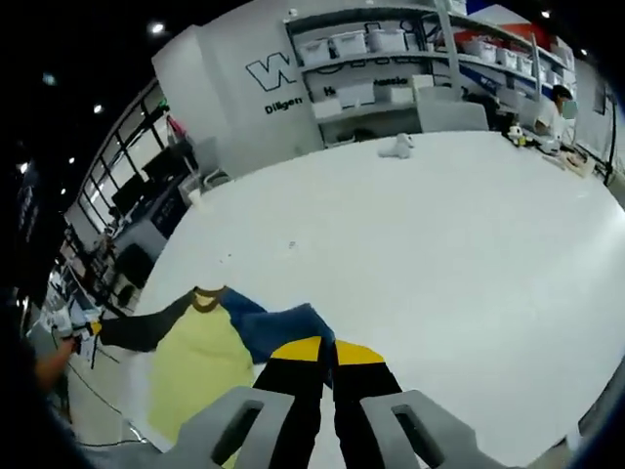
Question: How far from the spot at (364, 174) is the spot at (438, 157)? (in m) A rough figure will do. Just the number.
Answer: 0.30

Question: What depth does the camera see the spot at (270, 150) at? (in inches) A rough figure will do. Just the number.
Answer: 95

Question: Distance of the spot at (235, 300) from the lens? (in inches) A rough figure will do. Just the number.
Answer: 16

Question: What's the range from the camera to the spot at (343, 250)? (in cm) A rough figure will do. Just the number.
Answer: 45

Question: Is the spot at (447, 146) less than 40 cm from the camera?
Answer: no

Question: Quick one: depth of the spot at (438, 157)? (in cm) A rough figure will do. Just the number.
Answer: 62

